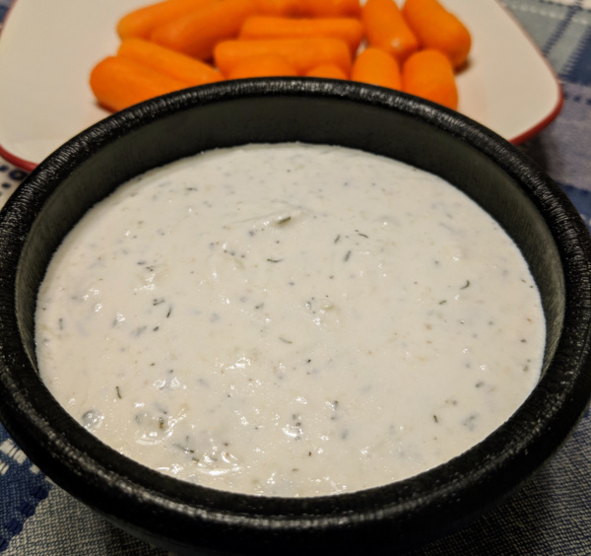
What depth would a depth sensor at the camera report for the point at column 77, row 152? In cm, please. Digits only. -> 24.9
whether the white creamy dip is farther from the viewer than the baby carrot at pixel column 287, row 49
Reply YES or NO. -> NO
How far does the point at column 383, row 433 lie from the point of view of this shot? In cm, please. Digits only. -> 21.9
